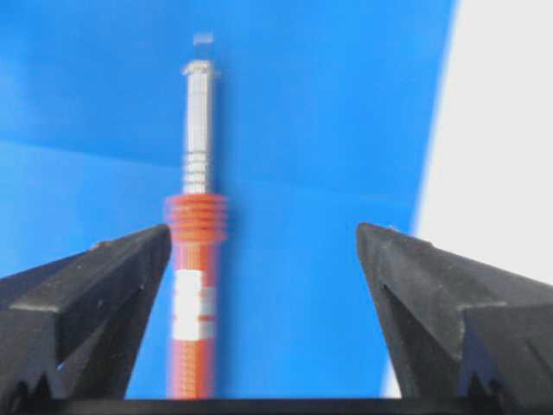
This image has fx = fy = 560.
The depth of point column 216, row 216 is 288 millimetres.
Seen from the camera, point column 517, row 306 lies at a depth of 86 millimetres.
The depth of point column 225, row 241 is 294 millimetres.
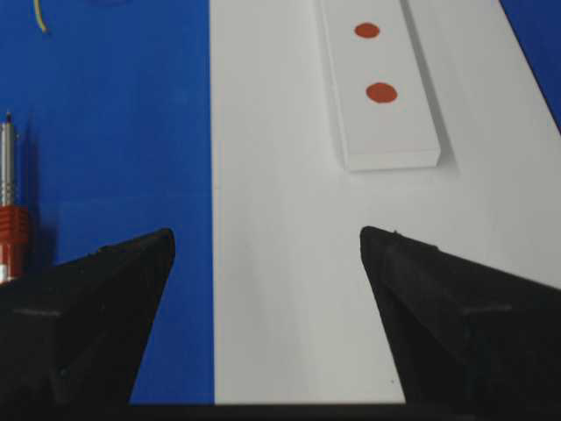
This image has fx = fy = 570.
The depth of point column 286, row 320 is 292 millimetres.
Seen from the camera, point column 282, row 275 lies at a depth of 306 millimetres.
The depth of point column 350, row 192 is 333 millimetres.
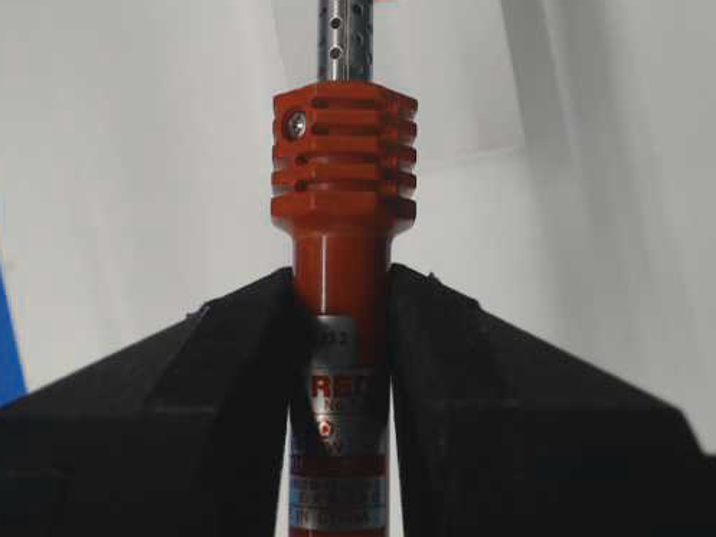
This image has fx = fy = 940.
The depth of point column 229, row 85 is 244 millimetres.
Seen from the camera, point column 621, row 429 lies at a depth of 84 millimetres.
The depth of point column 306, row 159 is 149 millimetres.
